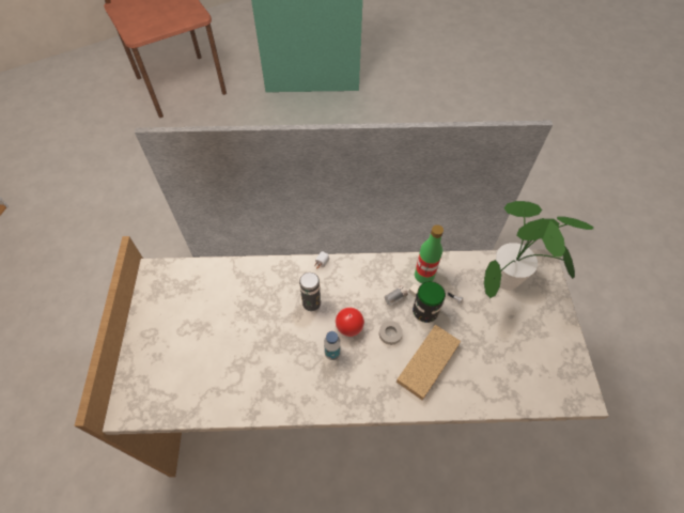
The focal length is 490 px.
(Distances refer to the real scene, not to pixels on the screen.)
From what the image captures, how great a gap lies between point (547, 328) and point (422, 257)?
1.320 ft

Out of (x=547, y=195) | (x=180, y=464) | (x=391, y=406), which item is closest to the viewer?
(x=391, y=406)

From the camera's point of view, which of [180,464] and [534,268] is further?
[180,464]

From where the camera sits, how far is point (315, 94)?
2829mm

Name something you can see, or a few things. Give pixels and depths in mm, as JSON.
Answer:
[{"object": "box", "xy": [428, 362], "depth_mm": 1271}, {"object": "bottle", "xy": [331, 345], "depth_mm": 1228}, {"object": "can", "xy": [429, 301], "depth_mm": 1272}, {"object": "battery", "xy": [395, 295], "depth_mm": 1370}]

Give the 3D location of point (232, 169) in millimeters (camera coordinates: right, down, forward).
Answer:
(-367, -292, 1641)

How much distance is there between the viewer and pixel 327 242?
202.4 cm

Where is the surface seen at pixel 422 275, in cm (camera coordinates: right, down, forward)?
(22.9, 5.3, 139.0)

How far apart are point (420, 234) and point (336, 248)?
0.356m

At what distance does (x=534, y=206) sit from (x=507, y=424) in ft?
3.052

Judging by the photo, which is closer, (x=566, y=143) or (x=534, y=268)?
(x=534, y=268)

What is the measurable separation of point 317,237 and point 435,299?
32.25 inches

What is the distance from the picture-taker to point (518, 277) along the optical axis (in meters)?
1.323

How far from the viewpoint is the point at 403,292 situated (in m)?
1.377

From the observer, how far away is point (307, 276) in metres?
1.284

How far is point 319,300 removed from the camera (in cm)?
134.6

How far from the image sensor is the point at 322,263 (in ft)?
4.704

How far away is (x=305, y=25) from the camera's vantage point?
2490 mm
